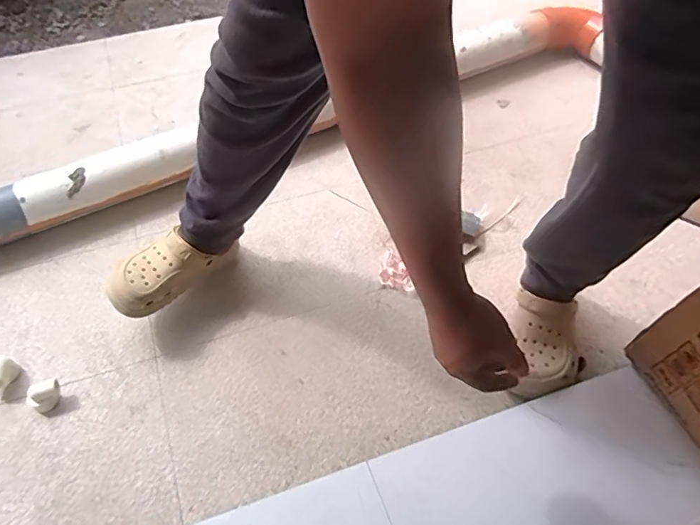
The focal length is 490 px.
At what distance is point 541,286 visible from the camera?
2.849 feet

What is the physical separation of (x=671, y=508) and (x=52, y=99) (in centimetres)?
162.7

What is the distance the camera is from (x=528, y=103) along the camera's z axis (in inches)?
52.77

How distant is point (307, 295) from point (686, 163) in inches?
24.68

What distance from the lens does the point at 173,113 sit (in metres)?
1.259

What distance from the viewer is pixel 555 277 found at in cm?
83.6

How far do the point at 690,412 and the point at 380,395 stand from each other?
459 millimetres

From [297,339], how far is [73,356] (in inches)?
16.46

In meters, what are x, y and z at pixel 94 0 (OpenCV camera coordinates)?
(-1.043, -1.070, 1.890)

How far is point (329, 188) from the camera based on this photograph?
3.699ft

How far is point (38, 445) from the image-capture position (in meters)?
0.762

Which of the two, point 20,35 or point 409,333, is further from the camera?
point 20,35

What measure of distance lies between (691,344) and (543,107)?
0.775 metres

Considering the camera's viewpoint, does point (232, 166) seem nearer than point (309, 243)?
Yes

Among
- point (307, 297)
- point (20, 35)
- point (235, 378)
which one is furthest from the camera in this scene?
point (20, 35)

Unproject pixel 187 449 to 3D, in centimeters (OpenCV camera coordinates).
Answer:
(-26.7, 30.7, 77.5)

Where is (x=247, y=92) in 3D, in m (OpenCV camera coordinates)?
(-0.128, -0.212, 0.597)

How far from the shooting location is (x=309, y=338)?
901 mm

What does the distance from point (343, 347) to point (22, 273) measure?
69.2cm

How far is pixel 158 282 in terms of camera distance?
2.694 ft

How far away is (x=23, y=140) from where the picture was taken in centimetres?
119.7

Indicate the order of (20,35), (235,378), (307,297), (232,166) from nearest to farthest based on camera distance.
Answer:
1. (232,166)
2. (235,378)
3. (307,297)
4. (20,35)
